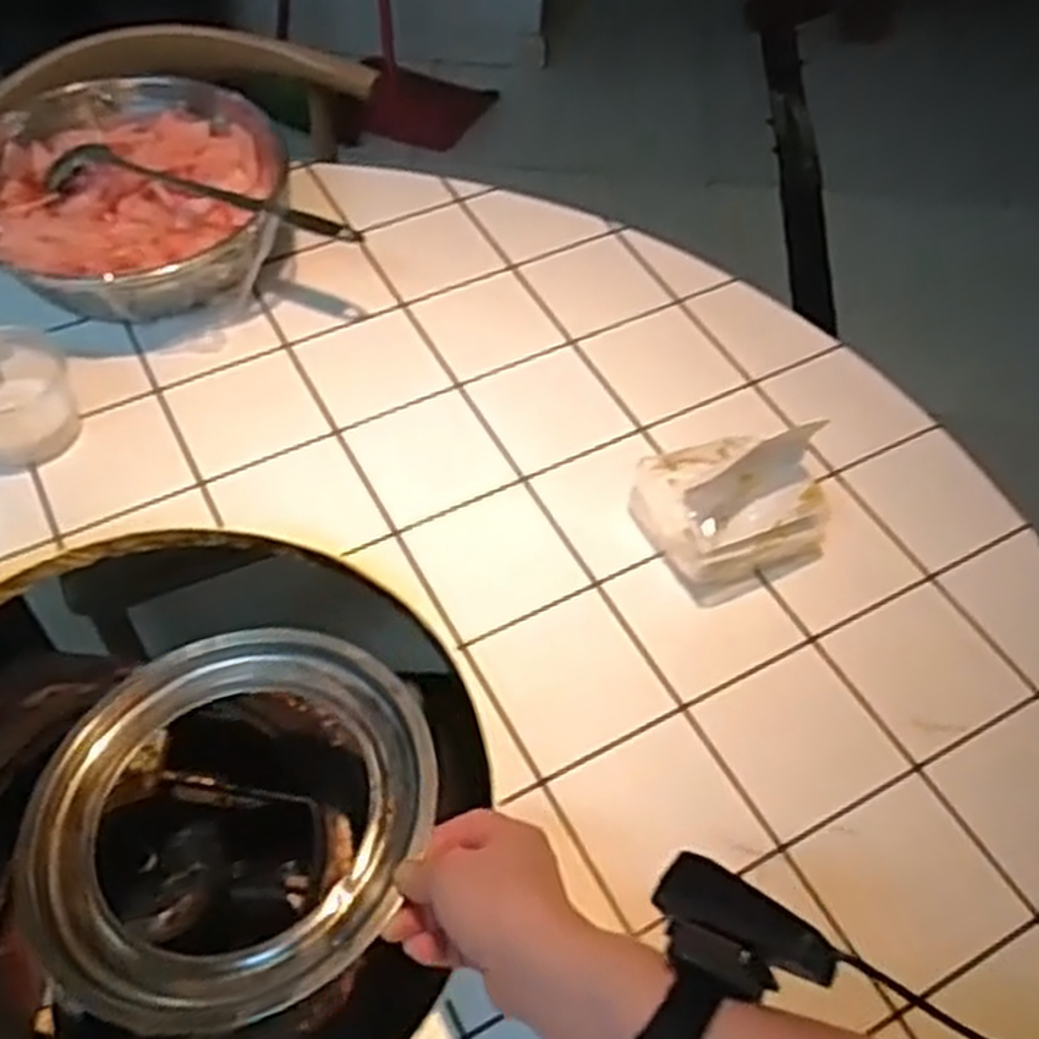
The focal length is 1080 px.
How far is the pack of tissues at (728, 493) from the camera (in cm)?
71.0
